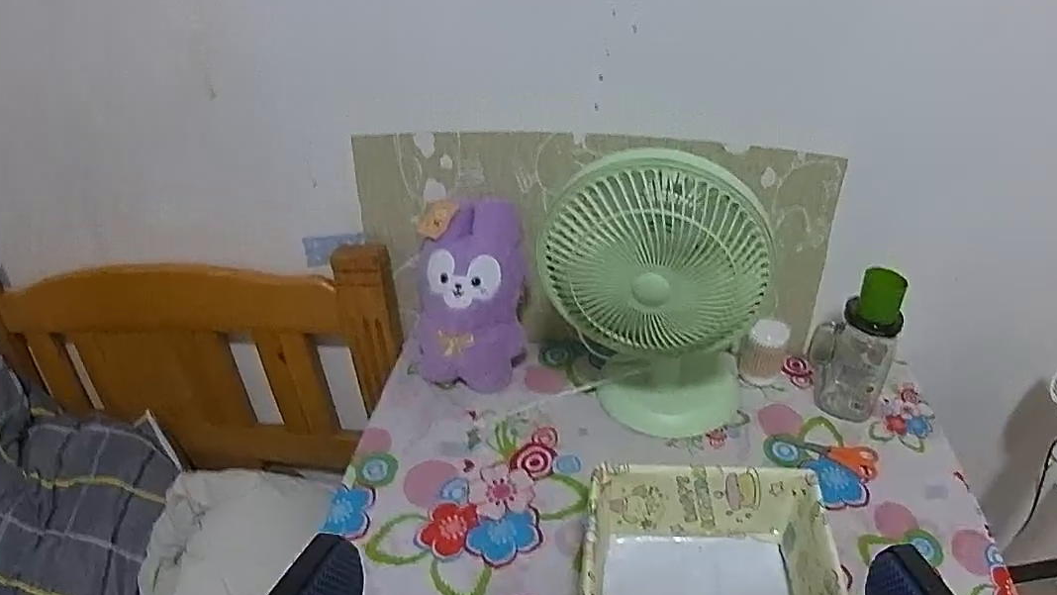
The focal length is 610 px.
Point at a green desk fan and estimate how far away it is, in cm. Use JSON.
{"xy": [654, 247], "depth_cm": 50.4}
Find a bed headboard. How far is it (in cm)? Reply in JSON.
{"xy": [148, 332], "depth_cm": 77.7}
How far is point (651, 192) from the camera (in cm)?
48.6
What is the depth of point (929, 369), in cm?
86.0
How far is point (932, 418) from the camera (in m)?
0.729
